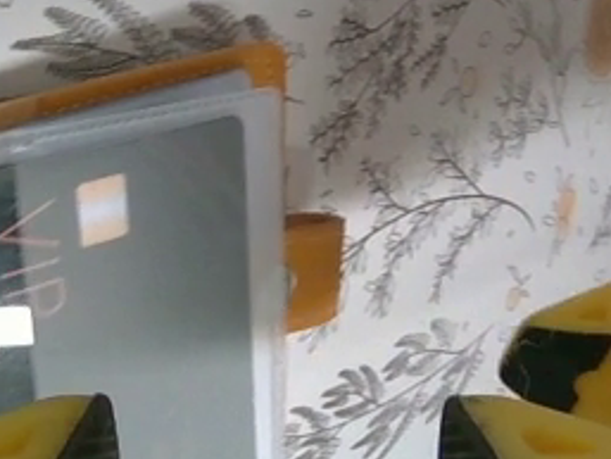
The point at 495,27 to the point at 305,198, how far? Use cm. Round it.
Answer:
Somewhere around 9 centimetres.
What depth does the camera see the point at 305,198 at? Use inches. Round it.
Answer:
I'd estimate 8 inches.
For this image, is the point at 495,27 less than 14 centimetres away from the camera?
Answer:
no
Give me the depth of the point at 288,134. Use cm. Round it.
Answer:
I'd say 20 centimetres.
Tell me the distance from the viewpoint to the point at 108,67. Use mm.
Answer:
It's about 160 millimetres away.
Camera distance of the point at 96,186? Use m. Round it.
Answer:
0.15 metres from the camera.
